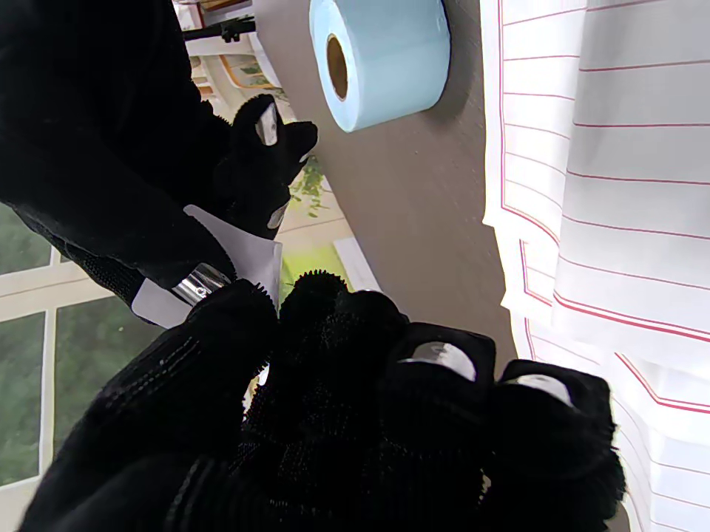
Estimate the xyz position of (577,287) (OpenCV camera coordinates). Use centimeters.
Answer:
(8.2, 0.8, 16.2)

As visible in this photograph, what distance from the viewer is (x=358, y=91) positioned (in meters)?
0.27

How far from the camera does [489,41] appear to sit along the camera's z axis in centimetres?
23.0

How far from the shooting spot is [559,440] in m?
0.07

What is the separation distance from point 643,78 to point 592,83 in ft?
0.04

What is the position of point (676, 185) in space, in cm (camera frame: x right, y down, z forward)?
(9.8, -2.5, 13.9)

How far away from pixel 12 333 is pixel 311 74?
50.8cm

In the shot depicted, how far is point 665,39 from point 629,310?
0.09 m

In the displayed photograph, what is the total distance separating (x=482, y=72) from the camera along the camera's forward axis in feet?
0.81

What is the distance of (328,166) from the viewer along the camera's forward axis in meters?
0.61

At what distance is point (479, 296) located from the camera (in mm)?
322

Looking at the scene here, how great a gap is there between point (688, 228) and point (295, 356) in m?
0.13

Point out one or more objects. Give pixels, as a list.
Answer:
- small white label [259,258]

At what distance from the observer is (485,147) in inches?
10.38

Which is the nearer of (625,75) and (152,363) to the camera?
(152,363)

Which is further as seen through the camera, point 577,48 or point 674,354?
point 577,48

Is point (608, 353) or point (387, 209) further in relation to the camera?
point (387, 209)

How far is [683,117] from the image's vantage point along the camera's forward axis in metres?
0.13
